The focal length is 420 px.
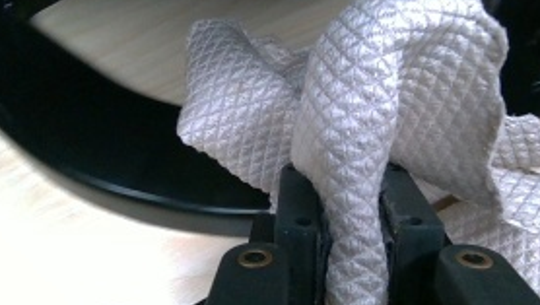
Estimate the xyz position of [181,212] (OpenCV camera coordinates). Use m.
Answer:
(-0.026, 0.018, 0.129)

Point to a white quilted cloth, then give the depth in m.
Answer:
(397, 65), 0.082 m

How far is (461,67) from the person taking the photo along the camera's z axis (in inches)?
3.33

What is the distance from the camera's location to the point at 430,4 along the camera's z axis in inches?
3.26

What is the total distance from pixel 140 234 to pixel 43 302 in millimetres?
31

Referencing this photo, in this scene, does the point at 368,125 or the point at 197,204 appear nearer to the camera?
the point at 368,125

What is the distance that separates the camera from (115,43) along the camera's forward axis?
0.19 m

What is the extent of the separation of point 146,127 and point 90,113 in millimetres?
22

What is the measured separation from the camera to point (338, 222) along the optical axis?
0.265 ft

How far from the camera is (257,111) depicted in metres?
0.10

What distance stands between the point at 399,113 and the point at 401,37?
0.058 ft

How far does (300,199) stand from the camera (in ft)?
0.28

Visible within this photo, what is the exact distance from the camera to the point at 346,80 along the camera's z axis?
0.08m

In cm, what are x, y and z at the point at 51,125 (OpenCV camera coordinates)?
(-7.5, -0.9, 15.3)

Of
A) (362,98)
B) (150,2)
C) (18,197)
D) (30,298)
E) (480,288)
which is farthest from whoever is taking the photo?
(150,2)

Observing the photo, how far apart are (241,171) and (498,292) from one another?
6.4cm

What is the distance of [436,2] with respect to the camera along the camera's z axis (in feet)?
0.27

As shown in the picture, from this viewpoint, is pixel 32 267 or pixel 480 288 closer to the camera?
pixel 480 288
